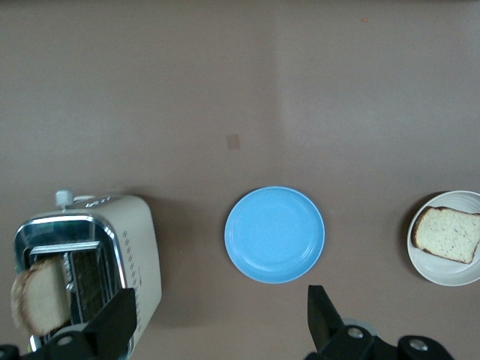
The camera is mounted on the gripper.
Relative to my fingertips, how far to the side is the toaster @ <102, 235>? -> Around 190mm to the left.
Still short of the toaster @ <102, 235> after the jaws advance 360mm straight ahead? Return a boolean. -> false
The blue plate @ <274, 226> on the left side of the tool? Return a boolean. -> false
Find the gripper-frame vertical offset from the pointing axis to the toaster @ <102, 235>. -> You'd move 35mm down.
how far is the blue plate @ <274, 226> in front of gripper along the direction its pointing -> That'd be 423mm.
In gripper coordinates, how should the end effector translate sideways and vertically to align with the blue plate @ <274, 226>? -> Go 74mm to the right and 64mm down.
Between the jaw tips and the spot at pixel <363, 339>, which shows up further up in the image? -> The jaw tips are further up in the image.
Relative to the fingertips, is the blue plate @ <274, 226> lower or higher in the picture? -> The blue plate @ <274, 226> is higher in the picture.
